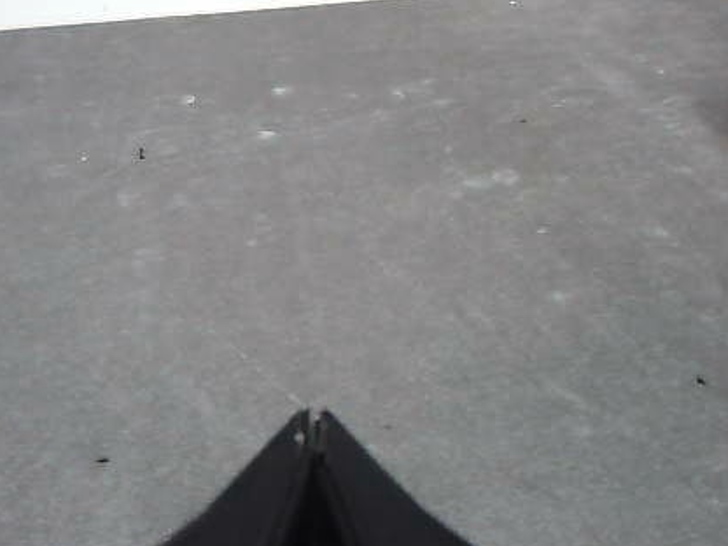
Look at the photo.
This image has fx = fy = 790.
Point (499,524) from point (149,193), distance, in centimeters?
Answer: My estimate is 26.6 centimeters.
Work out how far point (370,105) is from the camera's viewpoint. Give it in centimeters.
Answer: It's 52.0 centimeters away.
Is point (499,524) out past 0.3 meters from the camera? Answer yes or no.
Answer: No.
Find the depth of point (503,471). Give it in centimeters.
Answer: Roughly 26.6 centimeters.
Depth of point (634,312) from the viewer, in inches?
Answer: It's 13.3 inches away.
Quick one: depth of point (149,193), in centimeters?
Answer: It's 42.5 centimeters away.
